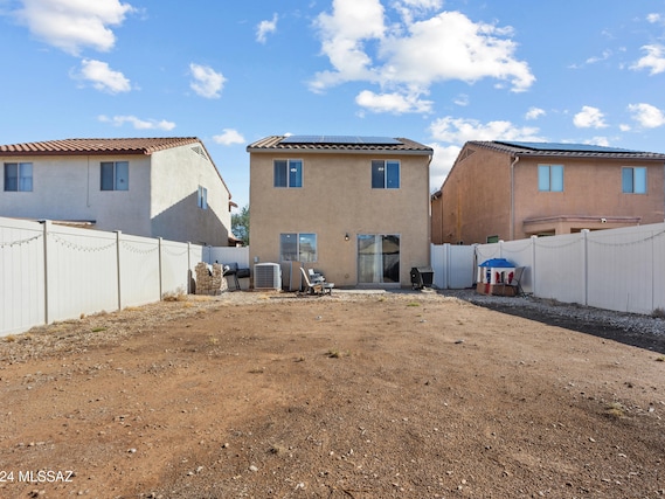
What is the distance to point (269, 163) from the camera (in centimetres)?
1713

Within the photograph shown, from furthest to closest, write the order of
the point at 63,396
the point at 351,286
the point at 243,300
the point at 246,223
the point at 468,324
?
the point at 246,223, the point at 351,286, the point at 243,300, the point at 468,324, the point at 63,396

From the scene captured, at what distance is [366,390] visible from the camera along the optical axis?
4205mm

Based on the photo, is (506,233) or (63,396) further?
(506,233)

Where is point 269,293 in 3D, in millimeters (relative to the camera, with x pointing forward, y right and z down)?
(15381, -2408, 1702)

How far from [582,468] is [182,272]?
1474cm

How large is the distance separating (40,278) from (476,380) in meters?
8.16

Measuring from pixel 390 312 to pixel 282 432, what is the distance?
23.4 ft

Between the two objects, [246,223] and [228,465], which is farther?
[246,223]

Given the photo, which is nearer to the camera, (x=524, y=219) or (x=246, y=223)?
(x=524, y=219)

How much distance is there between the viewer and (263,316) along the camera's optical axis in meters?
9.70

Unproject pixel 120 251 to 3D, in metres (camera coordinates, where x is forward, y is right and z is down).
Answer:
(11.02, -5.73, 0.06)

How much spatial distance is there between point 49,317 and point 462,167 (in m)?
22.7

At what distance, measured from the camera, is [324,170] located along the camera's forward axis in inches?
677

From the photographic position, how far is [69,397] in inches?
163

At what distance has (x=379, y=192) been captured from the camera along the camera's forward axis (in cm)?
1717

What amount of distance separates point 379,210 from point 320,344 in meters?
11.3

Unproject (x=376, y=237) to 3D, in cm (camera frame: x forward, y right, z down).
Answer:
(1712, 193, -51)

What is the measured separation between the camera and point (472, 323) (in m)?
8.40

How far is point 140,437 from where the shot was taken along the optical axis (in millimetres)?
3205

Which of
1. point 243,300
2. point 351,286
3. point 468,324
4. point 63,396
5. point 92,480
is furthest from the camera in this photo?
point 351,286

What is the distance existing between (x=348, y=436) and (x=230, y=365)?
262cm

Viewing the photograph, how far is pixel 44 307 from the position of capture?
318 inches
